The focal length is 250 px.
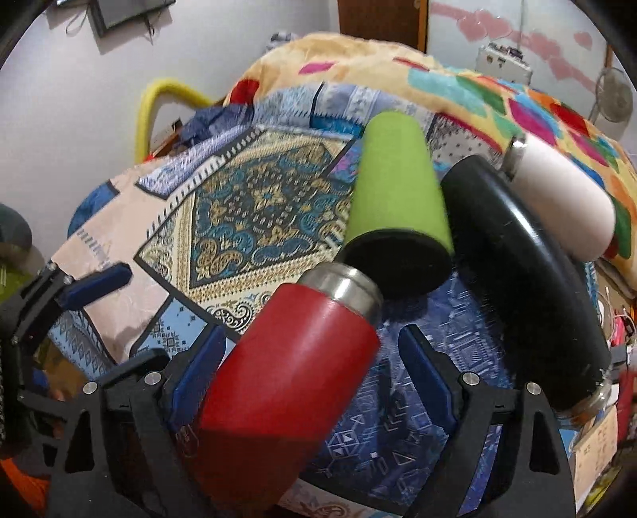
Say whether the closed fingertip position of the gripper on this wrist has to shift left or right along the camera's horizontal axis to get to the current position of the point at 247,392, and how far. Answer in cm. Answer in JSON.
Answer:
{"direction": "left", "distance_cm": 2.5}

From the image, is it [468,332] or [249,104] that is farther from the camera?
[249,104]

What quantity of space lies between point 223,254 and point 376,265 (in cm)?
12.4

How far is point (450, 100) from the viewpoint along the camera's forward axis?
1.109 ft

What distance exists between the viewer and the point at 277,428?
0.077 meters

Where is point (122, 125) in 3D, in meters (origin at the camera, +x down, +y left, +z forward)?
(-0.637, 0.863, 0.739)

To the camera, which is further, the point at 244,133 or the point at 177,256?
the point at 244,133

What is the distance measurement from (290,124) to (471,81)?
0.483 meters

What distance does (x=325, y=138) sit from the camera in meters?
0.274

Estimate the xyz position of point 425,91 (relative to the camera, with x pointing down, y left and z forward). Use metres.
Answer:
(-0.332, -0.219, 0.348)

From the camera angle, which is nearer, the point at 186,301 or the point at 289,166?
the point at 186,301

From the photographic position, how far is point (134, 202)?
25.4cm

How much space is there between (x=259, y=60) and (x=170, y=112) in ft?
2.408

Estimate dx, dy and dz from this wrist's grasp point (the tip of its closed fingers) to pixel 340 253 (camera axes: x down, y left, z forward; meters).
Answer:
(-0.042, -0.015, 0.003)

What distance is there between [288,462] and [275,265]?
0.133 m

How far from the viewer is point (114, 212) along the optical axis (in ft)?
0.813

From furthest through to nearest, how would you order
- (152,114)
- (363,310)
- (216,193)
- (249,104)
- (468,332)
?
(152,114) > (249,104) > (216,193) > (468,332) > (363,310)

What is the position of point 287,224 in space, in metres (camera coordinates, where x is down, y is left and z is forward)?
(-0.033, 0.020, 0.201)

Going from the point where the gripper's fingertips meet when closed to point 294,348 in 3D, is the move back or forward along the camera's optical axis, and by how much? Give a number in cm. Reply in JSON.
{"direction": "back", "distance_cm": 4.0}

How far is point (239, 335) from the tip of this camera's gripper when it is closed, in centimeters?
5.4

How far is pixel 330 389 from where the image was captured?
87mm

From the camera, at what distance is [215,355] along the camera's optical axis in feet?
0.313

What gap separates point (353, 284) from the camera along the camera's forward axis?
106mm

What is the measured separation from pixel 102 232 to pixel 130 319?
0.163 metres

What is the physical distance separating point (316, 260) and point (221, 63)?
1539mm

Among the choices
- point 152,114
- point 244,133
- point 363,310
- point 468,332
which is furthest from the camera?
point 152,114

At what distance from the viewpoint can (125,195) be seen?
0.859 ft
